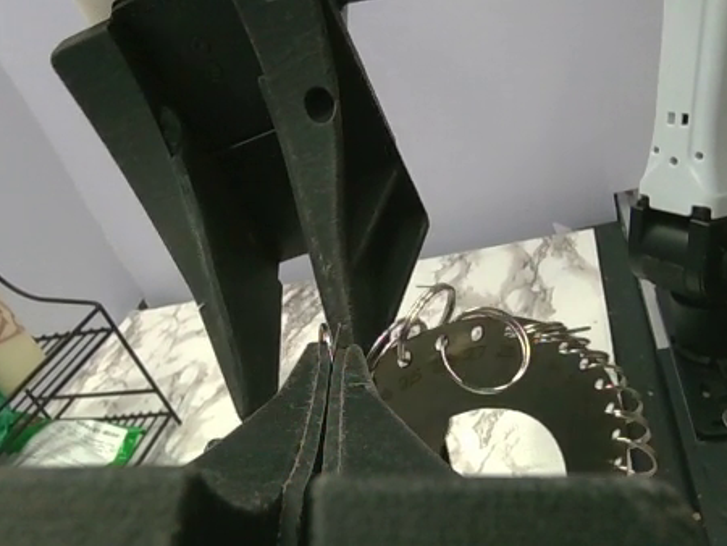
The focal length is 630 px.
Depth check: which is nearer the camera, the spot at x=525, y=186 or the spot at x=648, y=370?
The spot at x=648, y=370
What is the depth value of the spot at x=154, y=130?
17.8cm
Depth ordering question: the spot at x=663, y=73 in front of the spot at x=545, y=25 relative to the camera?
Yes
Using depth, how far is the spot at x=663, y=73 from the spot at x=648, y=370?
25.3cm
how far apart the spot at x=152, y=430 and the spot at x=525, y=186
53.8cm
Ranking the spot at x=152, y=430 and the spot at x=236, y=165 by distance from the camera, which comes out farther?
The spot at x=152, y=430
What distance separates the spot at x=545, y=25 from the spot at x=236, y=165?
60.1cm
